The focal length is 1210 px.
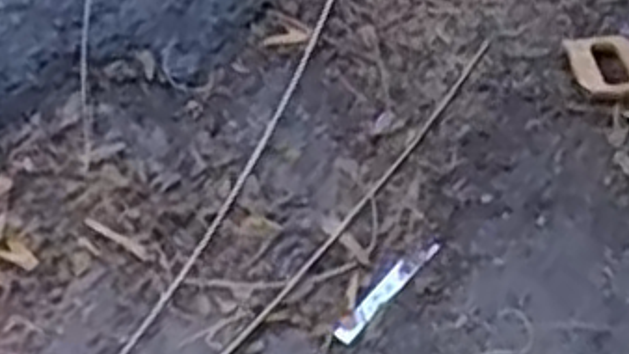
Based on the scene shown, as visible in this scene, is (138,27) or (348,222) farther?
(138,27)

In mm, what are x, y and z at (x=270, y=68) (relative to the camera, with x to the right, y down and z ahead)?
(-53, -133, 1499)

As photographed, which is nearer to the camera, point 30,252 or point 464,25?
point 30,252

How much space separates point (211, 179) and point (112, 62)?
0.776ft

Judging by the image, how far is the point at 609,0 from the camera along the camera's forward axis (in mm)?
1512

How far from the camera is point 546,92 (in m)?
1.413

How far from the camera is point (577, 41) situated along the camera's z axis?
1459 mm

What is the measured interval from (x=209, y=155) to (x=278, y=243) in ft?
0.520

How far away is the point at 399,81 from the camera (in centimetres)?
146.3

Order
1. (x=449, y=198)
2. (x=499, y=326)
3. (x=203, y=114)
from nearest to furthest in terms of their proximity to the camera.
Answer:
(x=499, y=326) → (x=449, y=198) → (x=203, y=114)

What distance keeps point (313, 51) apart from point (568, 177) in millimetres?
373

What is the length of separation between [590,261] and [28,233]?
0.605m

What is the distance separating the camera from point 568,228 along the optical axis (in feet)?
4.135

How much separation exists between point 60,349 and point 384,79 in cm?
49.4

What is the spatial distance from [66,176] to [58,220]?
0.065 meters

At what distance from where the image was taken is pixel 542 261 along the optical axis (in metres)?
1.235

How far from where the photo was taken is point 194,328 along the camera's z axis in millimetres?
1241

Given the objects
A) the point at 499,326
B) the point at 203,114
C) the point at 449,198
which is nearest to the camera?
the point at 499,326

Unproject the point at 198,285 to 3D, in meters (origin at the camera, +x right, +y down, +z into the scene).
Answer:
(-0.120, 0.113, 1.282)

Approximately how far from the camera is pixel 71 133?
1.447 meters

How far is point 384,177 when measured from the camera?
135.4 cm

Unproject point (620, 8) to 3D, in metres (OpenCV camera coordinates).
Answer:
(0.385, -0.213, 1.503)
